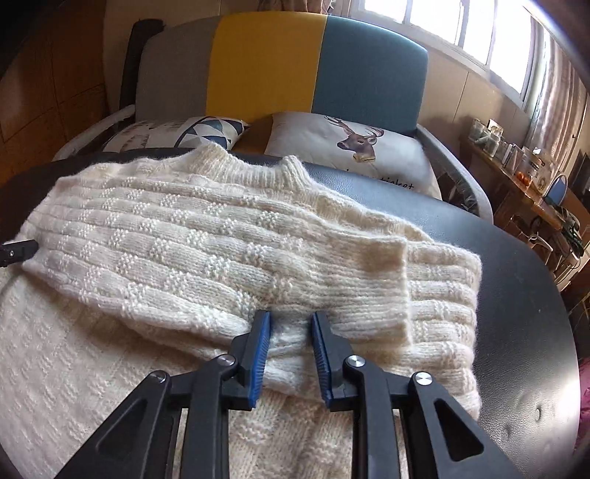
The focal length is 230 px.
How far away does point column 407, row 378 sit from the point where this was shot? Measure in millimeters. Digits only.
70
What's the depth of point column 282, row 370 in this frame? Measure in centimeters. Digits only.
10.2
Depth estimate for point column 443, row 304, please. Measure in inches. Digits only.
4.9
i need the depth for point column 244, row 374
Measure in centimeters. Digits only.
7.2
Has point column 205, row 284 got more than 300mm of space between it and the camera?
No
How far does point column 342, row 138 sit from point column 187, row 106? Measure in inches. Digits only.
23.5
